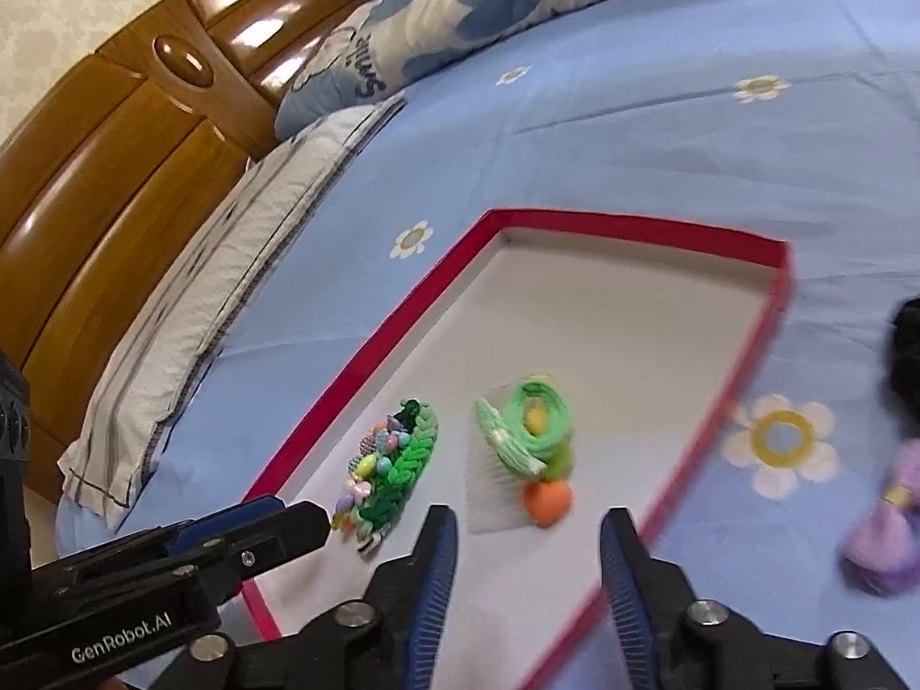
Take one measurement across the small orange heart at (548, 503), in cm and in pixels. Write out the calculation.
True span ~ 2.0 cm
Endpoints: (523, 506), (572, 502)
Apparent span = sqrt((572 - 523)**2 + (506 - 502)**2) = 49 px
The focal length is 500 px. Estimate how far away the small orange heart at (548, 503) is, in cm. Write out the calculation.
Distance = focal length * true span / apparent span = 500 * 2.0 / 49 = 20.4 cm
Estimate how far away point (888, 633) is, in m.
0.116
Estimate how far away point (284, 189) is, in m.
0.612
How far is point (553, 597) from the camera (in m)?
0.183
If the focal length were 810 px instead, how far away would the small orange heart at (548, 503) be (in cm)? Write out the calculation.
Distance = focal length * true span / apparent span = 810 * 2.0 / 49 = 33.1 cm
